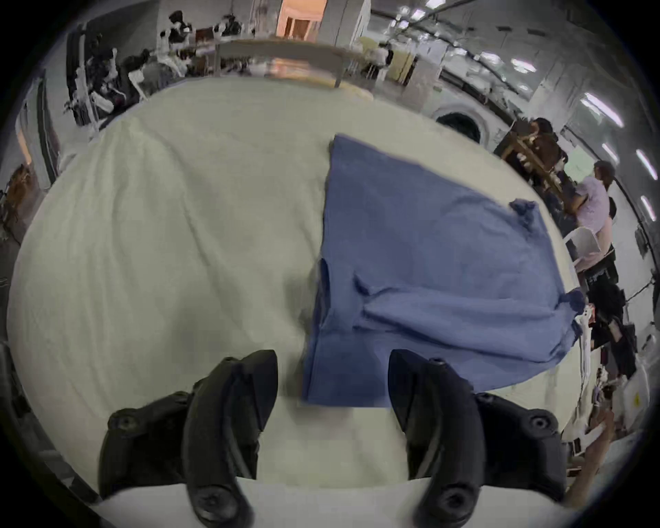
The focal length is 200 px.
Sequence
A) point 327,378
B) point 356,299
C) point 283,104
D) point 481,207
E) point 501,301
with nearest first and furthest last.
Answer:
point 327,378 → point 356,299 → point 501,301 → point 481,207 → point 283,104

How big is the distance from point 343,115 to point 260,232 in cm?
36.2

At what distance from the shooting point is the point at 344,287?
0.495 ft

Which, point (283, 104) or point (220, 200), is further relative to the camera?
point (283, 104)

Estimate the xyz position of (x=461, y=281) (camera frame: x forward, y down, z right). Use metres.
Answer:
(0.185, 0.019, 0.145)

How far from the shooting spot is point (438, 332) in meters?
0.148

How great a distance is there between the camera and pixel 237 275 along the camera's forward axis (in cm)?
14.0

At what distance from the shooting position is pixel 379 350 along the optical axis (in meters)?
0.136

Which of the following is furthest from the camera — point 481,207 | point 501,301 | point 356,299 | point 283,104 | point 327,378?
point 283,104

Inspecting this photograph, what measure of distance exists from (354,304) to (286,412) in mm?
96

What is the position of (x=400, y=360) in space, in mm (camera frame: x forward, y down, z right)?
(94, 52, 38)

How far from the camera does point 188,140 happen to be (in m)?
0.209

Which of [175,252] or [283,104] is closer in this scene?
[175,252]

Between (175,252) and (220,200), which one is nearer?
(175,252)

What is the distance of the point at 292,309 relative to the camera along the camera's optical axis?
0.454ft

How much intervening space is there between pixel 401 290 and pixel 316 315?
7.5 cm

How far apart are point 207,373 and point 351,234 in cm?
16.5

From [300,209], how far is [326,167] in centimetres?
8.3

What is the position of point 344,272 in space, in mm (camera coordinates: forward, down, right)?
(158, 6, 12)

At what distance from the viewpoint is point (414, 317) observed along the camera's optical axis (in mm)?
148

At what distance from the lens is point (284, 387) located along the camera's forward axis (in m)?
0.115

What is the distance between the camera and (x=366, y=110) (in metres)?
0.409

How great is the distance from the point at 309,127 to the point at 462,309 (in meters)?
0.344
